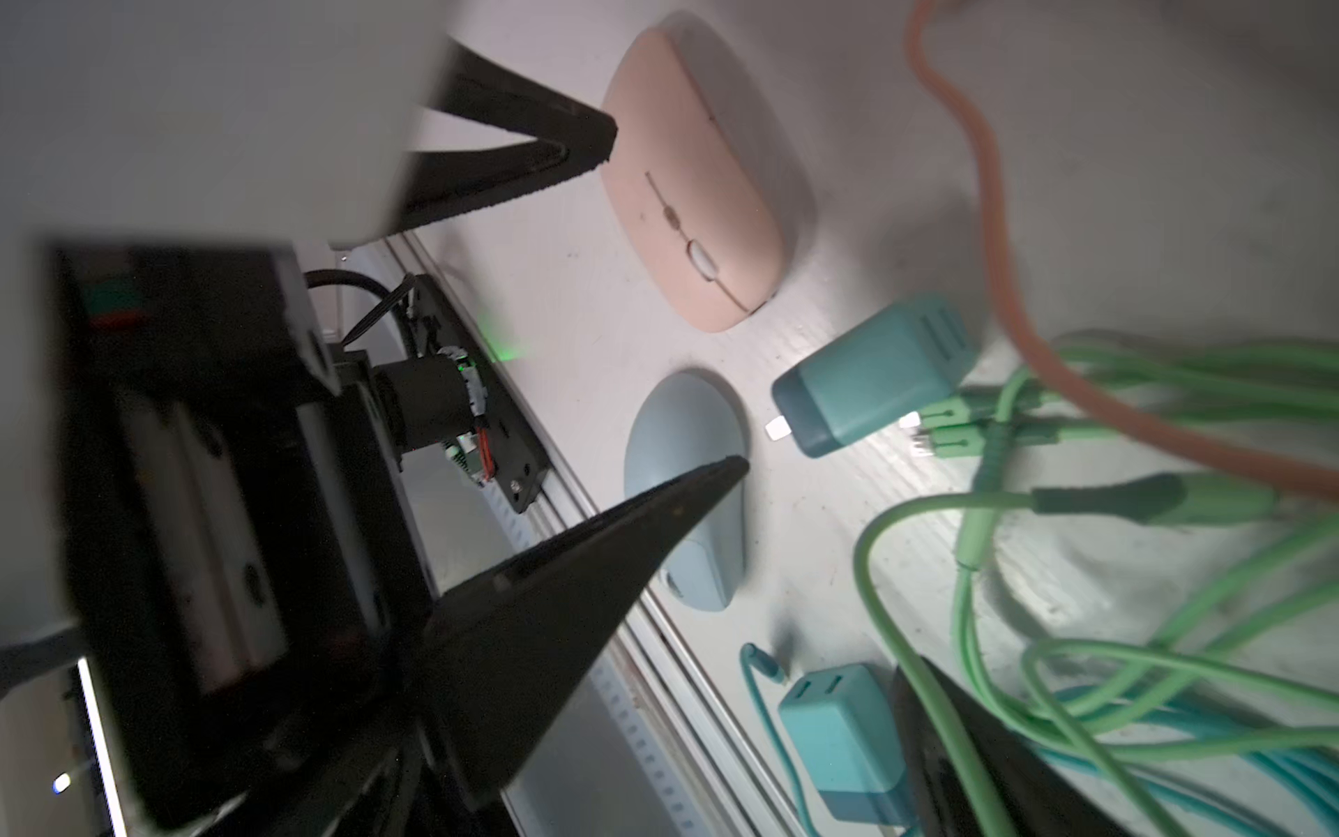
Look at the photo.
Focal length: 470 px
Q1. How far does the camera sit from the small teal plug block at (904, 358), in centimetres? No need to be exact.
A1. approximately 11 centimetres

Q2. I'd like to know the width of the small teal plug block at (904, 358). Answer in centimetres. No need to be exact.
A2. approximately 2 centimetres

